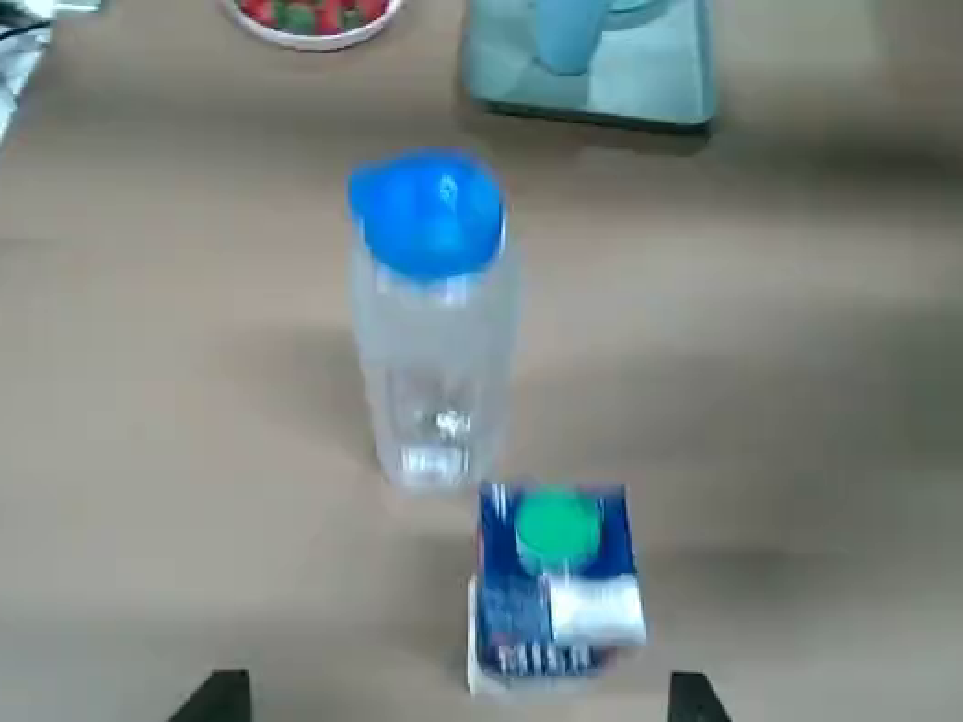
Does the end effector have to travel left to line up with the carton located at (555, 579)? (Y/N)
=> N.
the depth at the carton located at (555, 579)? Give it in meters. Reply in plain English.
=> It's about 0.305 m away.
